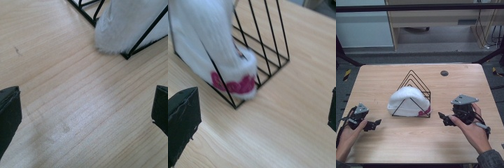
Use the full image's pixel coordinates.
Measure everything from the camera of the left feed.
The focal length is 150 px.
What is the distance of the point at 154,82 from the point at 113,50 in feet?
0.172

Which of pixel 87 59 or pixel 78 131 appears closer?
pixel 78 131

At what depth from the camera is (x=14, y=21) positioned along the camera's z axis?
185 mm

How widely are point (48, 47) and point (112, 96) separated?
0.089 meters

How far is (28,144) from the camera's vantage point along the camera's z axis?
0.122 metres

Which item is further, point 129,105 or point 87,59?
point 87,59

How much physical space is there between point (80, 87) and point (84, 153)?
2.33 inches

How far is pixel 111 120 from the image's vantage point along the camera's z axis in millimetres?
137

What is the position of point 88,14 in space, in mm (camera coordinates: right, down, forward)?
(6, -89, 198)

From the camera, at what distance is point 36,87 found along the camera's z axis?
0.480ft

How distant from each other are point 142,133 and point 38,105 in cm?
9.4

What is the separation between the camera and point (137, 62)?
0.168 metres

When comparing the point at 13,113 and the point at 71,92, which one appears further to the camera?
the point at 71,92

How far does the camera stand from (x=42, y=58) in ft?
0.533

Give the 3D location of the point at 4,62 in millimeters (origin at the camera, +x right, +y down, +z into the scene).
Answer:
(-86, -23, 157)

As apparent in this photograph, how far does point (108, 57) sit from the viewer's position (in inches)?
6.61

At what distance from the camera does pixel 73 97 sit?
0.144 metres
